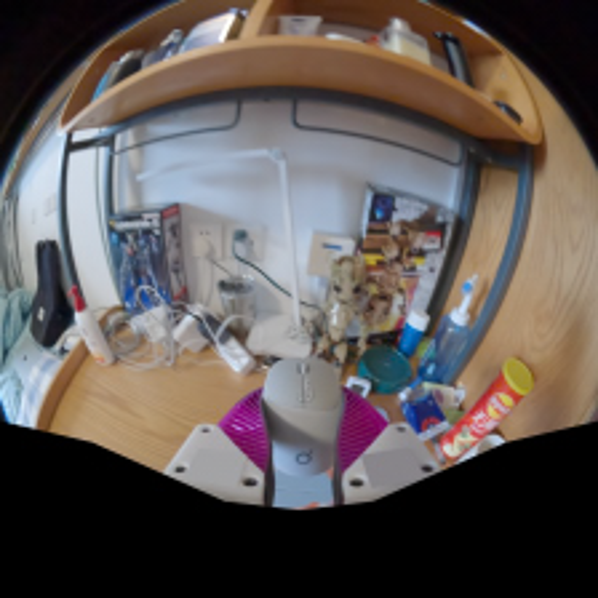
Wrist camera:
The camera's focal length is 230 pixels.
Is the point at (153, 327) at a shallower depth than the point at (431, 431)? no
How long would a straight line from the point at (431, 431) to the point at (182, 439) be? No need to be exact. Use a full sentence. The vector from the point at (431, 431) to the point at (182, 439) has a length of 44 cm.
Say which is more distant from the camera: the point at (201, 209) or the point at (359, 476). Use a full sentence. Of the point at (201, 209) and the point at (359, 476), the more distant from the viewpoint is the point at (201, 209).
